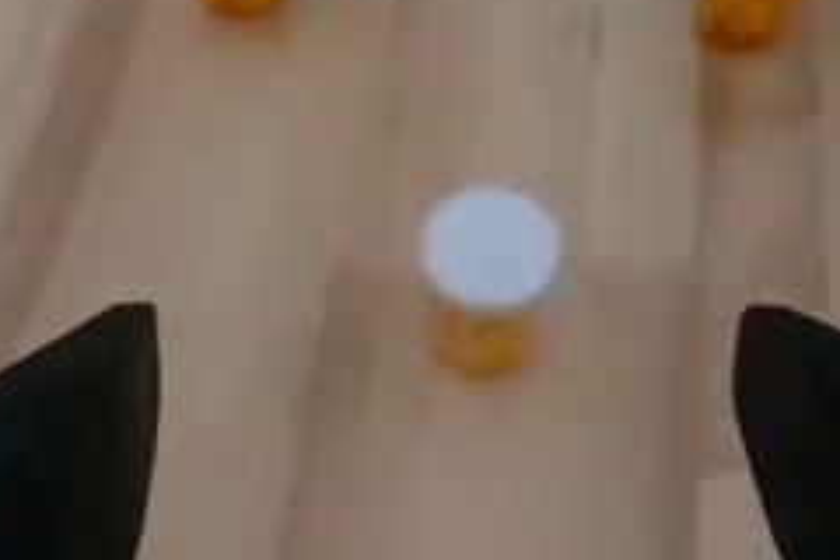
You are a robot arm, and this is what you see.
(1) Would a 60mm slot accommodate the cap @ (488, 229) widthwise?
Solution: Yes.
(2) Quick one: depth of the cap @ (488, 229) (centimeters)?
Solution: 37.4cm.
